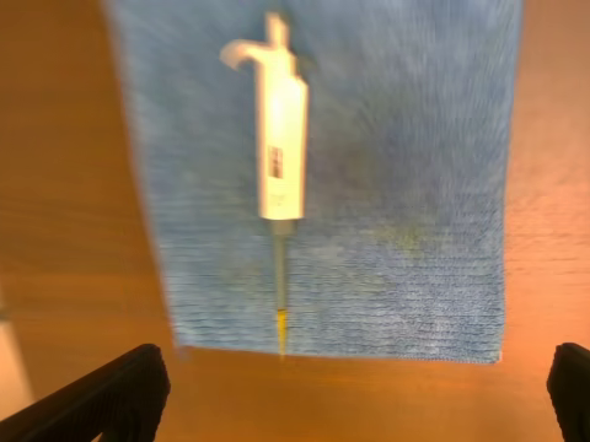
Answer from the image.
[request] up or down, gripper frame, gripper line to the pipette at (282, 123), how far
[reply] Up: 1.8 centimetres.
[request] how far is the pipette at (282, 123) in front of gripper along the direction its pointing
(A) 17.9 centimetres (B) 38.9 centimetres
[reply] (A) 17.9 centimetres
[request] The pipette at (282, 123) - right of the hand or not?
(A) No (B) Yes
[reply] (A) No
